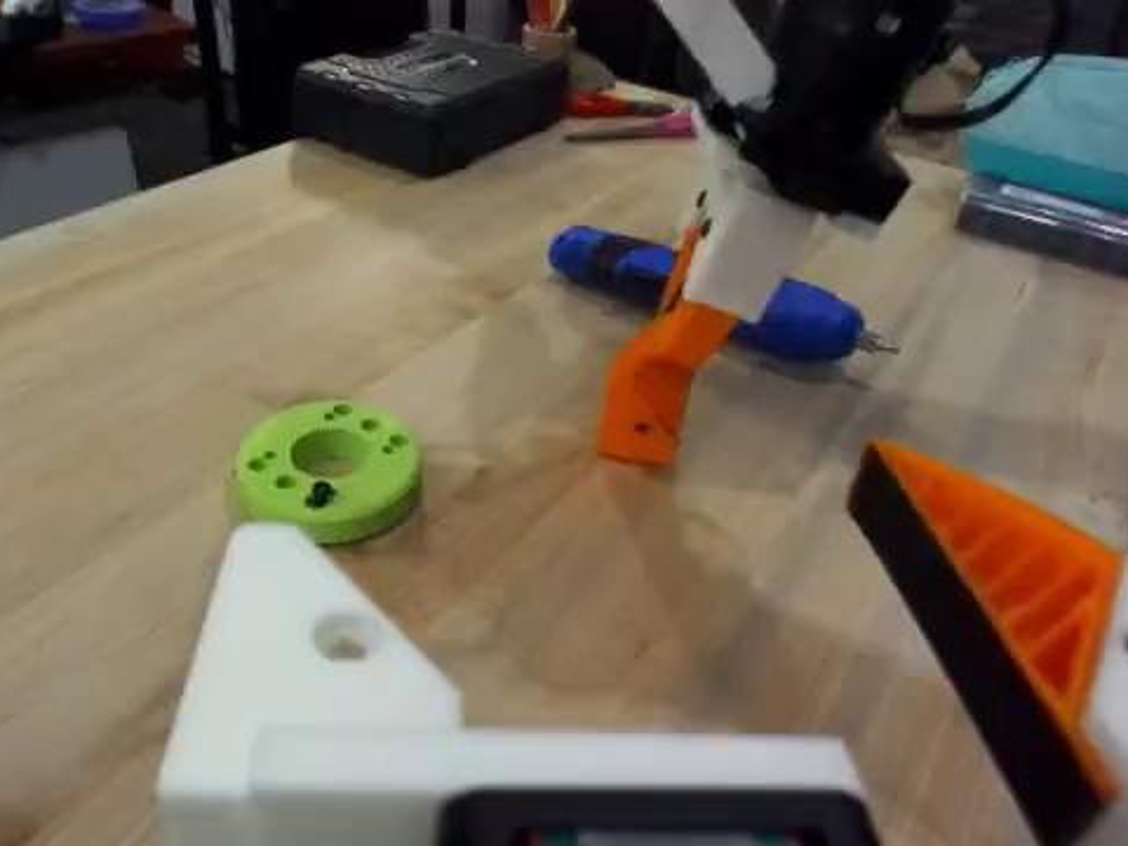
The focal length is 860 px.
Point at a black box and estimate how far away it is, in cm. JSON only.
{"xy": [431, 92], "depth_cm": 73.3}
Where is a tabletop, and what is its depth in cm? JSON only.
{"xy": [560, 529], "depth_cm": 40.9}
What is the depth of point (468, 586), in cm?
37.8
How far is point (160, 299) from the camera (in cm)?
55.8
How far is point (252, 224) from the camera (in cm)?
65.2
